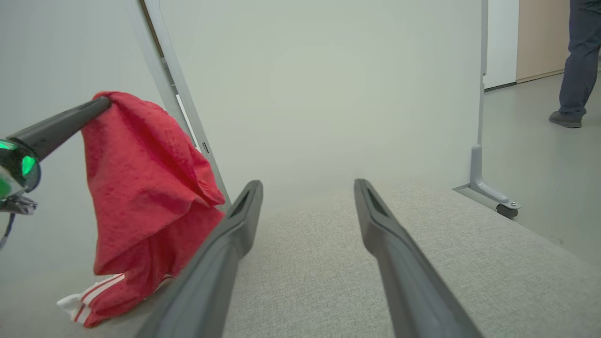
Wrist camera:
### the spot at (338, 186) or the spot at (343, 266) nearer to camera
The spot at (343, 266)

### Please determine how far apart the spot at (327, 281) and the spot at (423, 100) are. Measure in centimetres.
72.1 cm

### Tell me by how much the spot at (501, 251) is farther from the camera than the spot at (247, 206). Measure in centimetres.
18.7 cm

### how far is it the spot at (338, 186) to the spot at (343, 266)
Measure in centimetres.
52.9 cm

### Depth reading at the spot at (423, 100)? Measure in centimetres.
77.8 cm

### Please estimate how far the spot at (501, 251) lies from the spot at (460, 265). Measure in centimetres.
5.8 cm

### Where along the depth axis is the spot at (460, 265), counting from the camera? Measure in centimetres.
27.5 cm

